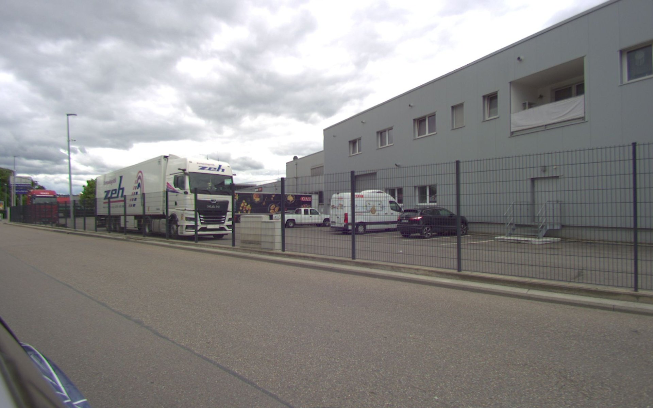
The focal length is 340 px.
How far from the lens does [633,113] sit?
13.1m

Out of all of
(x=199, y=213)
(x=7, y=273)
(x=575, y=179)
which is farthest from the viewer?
(x=575, y=179)

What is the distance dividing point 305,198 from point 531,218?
3414 cm

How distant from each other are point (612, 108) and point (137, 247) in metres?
20.4

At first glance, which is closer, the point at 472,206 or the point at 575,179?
the point at 575,179

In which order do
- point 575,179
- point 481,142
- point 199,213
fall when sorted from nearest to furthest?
1. point 199,213
2. point 575,179
3. point 481,142

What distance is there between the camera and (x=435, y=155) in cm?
2213

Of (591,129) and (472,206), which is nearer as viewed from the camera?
(591,129)

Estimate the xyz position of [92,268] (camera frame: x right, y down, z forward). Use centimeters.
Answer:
(-635, 176, 941)

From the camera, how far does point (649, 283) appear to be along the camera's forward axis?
18.6ft

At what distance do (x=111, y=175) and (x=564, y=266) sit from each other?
995 inches

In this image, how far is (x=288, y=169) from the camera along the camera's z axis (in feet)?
198

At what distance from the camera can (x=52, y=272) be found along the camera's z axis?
8.94 m

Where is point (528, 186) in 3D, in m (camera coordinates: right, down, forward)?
(10.20, -0.77, 16.72)

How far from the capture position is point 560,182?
616 inches

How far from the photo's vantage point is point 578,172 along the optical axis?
1477 centimetres

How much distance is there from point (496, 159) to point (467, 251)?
30.1ft

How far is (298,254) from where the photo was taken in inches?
408

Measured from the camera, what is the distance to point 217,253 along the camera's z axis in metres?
11.0

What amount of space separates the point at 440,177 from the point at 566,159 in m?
7.32

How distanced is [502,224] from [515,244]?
4.48m

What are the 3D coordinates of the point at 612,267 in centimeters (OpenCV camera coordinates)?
(655, 142, 764)

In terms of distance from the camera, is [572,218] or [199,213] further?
[572,218]
